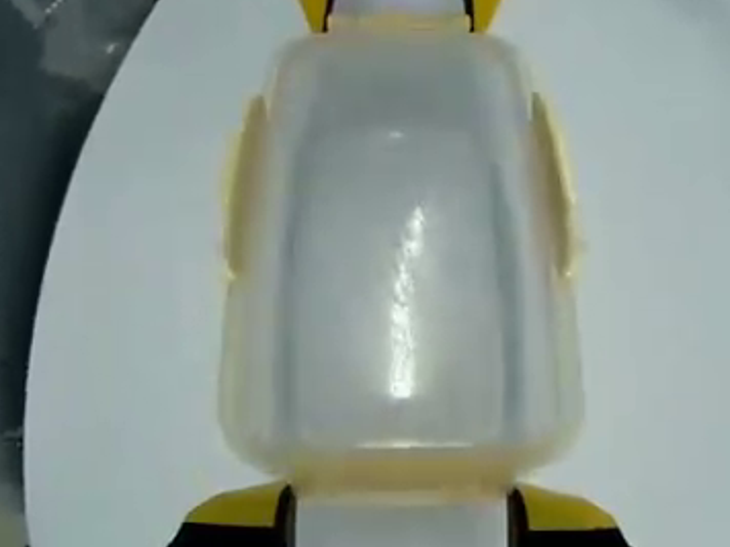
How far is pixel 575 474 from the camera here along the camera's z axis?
0.530 ft

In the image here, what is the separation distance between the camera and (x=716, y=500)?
0.476ft

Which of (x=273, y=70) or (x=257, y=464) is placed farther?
(x=273, y=70)

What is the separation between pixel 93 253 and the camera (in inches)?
8.65

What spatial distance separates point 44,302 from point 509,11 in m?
0.369

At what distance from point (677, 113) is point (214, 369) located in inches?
12.81

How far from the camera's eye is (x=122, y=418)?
0.185 meters

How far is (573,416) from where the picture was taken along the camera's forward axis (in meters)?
0.170

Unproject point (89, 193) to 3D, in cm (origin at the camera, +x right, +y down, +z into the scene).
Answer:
(-17.7, -5.3, 23.5)

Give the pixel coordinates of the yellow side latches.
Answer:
(249,179)

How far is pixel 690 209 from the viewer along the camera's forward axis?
20.1 cm

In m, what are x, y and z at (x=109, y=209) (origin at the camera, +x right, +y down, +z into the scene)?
(-0.155, -0.040, 0.229)

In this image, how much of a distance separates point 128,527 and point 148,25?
36.9 centimetres

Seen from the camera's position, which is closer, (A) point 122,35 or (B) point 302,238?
(B) point 302,238

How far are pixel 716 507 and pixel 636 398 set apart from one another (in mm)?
84

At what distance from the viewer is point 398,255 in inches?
7.12

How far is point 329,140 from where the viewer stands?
205 mm

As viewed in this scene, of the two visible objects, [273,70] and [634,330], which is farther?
[273,70]
